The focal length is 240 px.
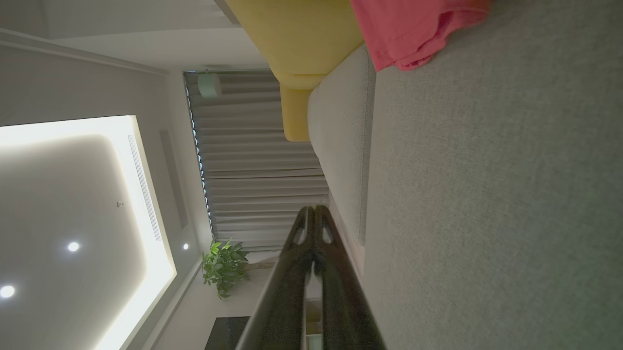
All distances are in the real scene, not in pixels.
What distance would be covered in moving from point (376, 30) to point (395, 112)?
0.082 meters

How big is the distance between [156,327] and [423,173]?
11.414 ft

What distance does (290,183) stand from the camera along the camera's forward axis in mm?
3937

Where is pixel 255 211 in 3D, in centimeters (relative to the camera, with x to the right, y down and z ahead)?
(-95.0, 28.4, 405.8)

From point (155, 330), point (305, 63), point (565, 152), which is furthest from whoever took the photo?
point (155, 330)

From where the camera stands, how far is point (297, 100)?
2.694 meters

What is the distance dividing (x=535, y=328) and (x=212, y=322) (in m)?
3.398

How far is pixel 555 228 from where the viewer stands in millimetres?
105

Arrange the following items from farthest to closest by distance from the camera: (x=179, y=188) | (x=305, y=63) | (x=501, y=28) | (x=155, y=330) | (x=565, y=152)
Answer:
(x=179, y=188) > (x=155, y=330) > (x=305, y=63) > (x=501, y=28) > (x=565, y=152)

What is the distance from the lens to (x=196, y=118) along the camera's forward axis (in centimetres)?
350.3

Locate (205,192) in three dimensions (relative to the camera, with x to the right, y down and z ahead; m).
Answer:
(-1.725, -0.036, 3.884)

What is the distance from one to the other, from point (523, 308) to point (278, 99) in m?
3.728

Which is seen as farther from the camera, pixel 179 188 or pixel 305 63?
pixel 179 188

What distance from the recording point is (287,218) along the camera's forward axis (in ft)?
13.549

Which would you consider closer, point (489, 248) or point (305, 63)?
point (489, 248)

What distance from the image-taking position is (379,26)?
0.702 feet

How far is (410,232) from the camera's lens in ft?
0.764

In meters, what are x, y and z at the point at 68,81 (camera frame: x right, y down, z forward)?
(-2.048, -0.954, 1.908)

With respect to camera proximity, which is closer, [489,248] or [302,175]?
[489,248]

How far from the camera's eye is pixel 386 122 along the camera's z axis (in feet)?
0.978

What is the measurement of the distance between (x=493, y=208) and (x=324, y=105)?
104.6cm

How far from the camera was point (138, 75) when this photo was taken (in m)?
2.789

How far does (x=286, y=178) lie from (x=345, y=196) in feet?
10.599
